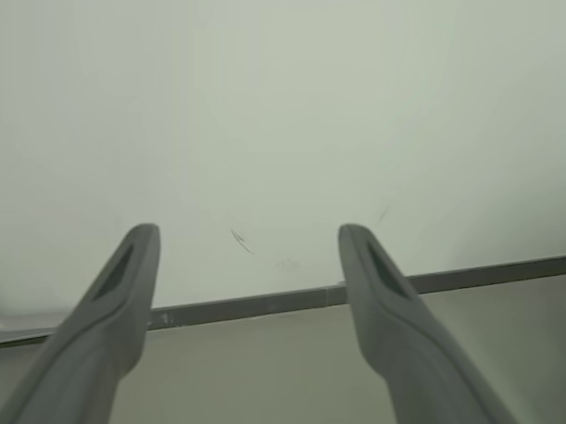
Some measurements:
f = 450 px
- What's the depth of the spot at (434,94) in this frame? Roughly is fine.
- 31 inches.
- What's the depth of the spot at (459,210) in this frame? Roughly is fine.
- 36 inches.
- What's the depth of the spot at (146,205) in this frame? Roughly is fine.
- 32 inches.
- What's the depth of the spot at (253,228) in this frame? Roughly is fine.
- 34 inches.
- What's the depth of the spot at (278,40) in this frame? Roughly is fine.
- 28 inches.
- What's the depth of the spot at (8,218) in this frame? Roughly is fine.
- 31 inches.
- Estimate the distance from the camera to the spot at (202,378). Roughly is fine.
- 32 inches.
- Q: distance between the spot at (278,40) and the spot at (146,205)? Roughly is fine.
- 15 inches.
